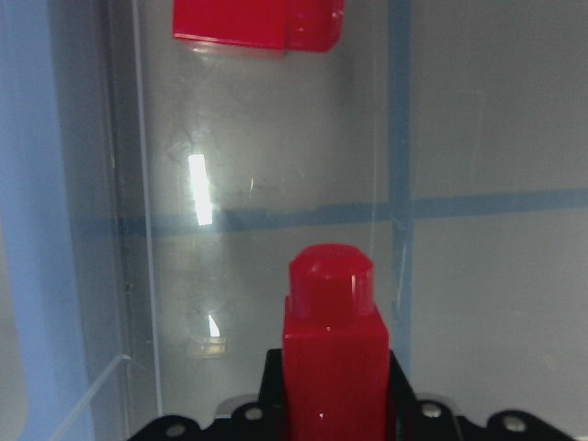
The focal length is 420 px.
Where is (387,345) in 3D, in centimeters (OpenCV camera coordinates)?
(2.7, 3.8, 12.7)

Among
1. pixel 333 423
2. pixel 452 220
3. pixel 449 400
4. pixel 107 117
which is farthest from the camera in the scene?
pixel 449 400

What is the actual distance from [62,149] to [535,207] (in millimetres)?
214

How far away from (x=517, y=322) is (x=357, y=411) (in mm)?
128

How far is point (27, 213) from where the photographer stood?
0.601 feet

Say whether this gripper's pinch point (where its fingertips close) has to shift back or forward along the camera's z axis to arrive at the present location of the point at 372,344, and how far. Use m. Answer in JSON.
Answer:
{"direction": "back", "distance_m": 0.034}

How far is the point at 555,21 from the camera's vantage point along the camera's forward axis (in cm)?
18.1

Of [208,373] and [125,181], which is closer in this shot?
[125,181]

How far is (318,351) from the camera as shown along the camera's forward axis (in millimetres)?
126

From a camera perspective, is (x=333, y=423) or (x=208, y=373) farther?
(x=208, y=373)

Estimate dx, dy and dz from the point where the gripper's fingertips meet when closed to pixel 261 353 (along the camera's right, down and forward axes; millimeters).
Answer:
(-30, 8, 50)

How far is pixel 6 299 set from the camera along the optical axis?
0.638 ft

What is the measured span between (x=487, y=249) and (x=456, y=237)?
0.057 feet

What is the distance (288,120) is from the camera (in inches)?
7.18

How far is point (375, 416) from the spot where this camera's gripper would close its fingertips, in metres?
0.035

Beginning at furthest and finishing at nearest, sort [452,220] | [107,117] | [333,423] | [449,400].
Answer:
[449,400] > [452,220] > [107,117] > [333,423]

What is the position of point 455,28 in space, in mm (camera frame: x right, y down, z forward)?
(66, -80, 178)

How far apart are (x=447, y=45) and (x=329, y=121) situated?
0.059 m

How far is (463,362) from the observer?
21.8cm

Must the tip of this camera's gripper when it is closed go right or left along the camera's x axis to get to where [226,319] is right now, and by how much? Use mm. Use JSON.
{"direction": "left", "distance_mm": 46}

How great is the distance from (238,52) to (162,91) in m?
0.036

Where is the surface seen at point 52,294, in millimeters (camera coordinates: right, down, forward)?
(-113, 34, 195)

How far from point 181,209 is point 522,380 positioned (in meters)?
0.196

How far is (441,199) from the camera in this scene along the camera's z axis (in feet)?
0.643

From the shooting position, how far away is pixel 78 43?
0.551ft

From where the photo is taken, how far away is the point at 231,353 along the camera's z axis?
0.208m

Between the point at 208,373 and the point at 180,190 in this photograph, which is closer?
the point at 180,190
